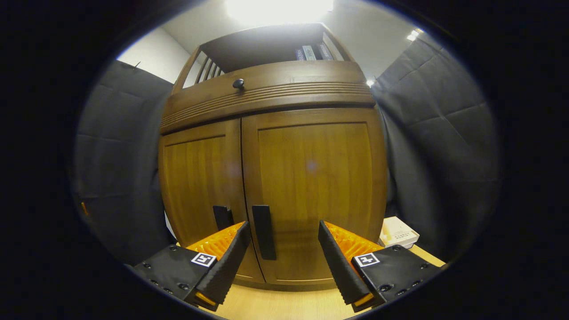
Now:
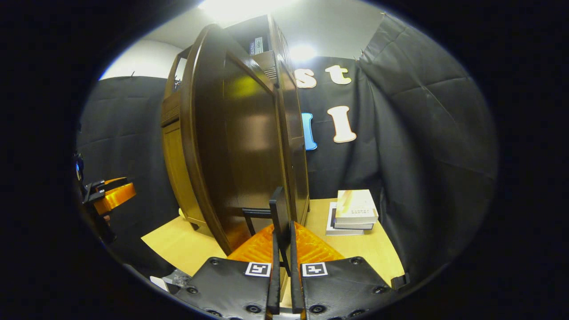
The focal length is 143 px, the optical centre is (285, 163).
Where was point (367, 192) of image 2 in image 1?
[396, 218]
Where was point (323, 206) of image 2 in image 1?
hidden
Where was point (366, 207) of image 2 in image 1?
[405, 230]
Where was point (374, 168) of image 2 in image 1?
[390, 196]
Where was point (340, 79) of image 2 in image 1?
hidden
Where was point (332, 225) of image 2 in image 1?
hidden
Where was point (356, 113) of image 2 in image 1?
hidden
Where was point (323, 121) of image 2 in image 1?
hidden
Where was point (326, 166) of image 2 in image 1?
hidden
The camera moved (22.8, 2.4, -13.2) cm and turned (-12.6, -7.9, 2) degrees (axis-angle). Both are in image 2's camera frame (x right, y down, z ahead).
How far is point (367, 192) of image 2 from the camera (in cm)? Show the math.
Same point in image 1: (396, 218)
Lens distortion: too large to triangulate
Depth by eye: about 61.8 cm
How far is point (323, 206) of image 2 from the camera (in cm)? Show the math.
Same point in image 1: hidden, so can't triangulate
Depth by eye: about 74.9 cm
